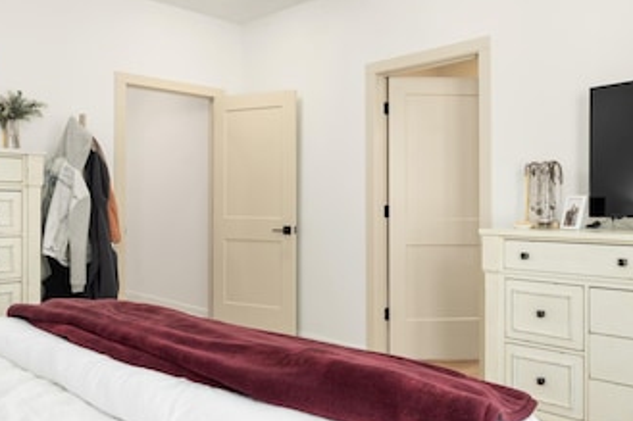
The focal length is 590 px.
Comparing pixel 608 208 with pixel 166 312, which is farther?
pixel 608 208

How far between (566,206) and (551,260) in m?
0.44

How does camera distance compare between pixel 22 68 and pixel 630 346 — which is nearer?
pixel 630 346

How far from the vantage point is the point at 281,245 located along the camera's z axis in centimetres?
455

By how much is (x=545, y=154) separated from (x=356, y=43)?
1.67 metres

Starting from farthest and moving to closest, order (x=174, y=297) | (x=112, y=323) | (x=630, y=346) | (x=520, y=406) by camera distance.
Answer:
(x=174, y=297)
(x=630, y=346)
(x=112, y=323)
(x=520, y=406)

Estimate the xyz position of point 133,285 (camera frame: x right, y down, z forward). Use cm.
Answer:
(-183, 76, 604)

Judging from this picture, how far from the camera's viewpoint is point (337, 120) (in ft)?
14.2

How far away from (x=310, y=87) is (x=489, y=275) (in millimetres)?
2258

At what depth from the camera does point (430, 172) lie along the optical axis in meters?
4.18

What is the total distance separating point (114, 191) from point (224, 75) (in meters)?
1.41

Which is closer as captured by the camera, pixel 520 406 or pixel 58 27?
pixel 520 406

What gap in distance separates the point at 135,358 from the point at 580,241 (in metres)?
1.94

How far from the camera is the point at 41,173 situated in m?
3.50

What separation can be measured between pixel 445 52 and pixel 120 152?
7.92ft

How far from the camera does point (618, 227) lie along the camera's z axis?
9.38 ft

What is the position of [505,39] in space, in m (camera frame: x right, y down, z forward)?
(1.10, -0.99, 3.36)

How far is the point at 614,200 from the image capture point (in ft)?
8.94

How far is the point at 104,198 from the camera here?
3.96m

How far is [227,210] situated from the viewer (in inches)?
193

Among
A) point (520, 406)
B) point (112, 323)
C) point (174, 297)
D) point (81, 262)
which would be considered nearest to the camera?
point (520, 406)

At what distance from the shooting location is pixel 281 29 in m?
4.75

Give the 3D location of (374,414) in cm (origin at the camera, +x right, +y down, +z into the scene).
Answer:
(11, 37, 107)
